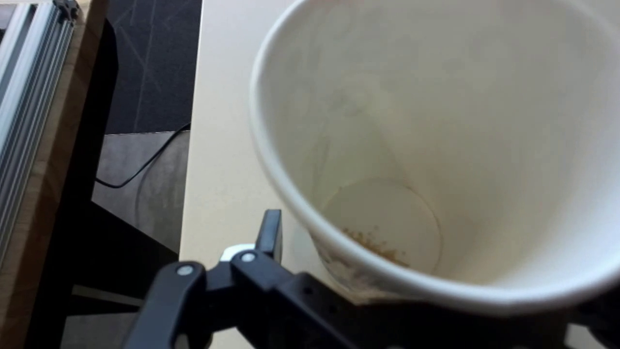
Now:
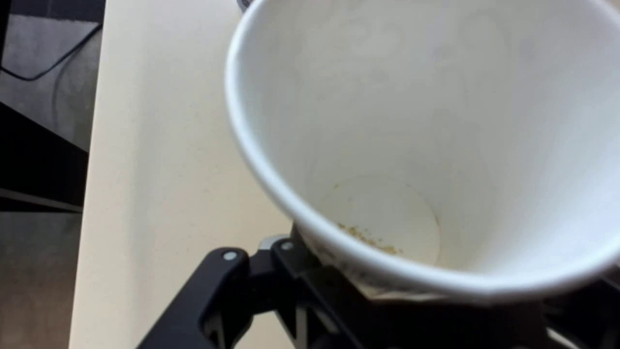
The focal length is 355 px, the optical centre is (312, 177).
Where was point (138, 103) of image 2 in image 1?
[225, 173]
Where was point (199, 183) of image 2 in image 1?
[296, 256]
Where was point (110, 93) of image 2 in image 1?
[196, 167]
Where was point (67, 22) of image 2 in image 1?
[149, 134]
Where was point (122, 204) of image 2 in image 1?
hidden
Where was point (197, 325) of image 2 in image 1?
on the gripper
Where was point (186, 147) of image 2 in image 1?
[278, 215]
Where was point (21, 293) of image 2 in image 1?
out of view
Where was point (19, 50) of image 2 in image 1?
[110, 163]
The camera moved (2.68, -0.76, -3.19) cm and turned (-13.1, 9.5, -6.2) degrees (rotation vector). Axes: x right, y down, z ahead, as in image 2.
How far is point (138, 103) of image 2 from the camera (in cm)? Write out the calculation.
Match in image 1: (225, 173)
Lens distortion: small
With the camera's turn undone = (225, 173) rotated by (13.1, -9.5, 6.2) degrees = (161, 74)
Shift in y = 74 - 103 = -29 px
Pixels from centre = 74 - 177 = -103 px
Depth = (focal length × move down - pixels from centre × move ahead) / shift = (355 × (-0.76) - (-103) × (-3.19)) / (-29) = (-269.8 - 328.57) / (-29) = -598.37 / (-29) = 20.6 cm
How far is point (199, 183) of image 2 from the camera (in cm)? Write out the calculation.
Match in image 1: (296, 256)
Lens distortion: small
With the camera's turn undone = (296, 256) rotated by (13.1, -9.5, 6.2) degrees = (233, 169)
Shift in x = 233 - 199 = 34 px
Pixels from centre = 233 - 312 = -79 px
Depth = (focal length × move right - pixels from centre × move ahead) / shift = (355 × 2.68 - (-79) × (-3.19)) / 34 = (951.4 - 252.01) / 34 = 699.39 / 34 = 20.6 cm
